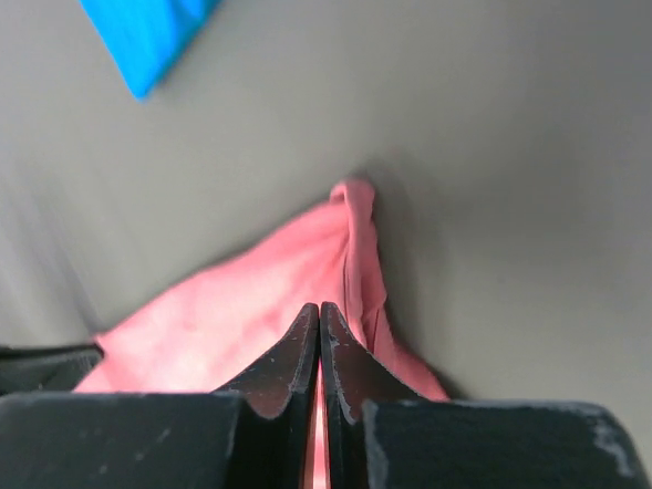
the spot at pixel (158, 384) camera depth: 349 mm.
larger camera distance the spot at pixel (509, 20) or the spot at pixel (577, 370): The spot at pixel (577, 370).
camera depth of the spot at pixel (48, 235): 417 mm.
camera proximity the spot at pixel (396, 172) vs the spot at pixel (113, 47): The spot at pixel (396, 172).
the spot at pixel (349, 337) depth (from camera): 109 mm.
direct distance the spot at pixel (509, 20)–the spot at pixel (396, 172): 59 mm.
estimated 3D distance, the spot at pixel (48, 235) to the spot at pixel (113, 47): 275 mm.
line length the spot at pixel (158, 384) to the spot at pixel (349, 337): 293 mm.
